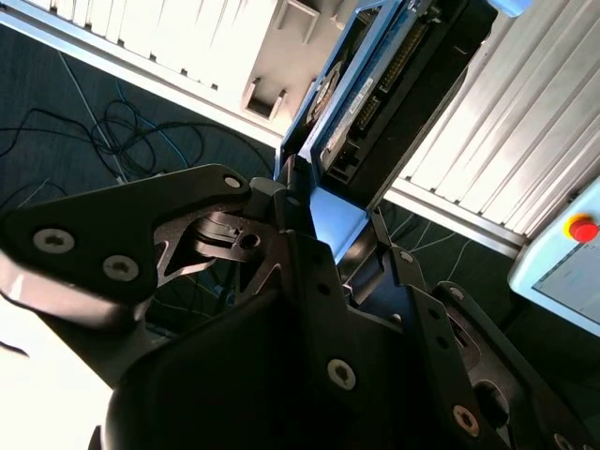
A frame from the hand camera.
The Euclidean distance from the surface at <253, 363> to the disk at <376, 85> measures 9.9 centimetres.
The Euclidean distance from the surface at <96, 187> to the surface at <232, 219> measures 153.6 centimetres.
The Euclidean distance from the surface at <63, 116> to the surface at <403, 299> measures 154.6 centimetres.
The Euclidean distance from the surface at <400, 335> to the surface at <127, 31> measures 47.7 centimetres.
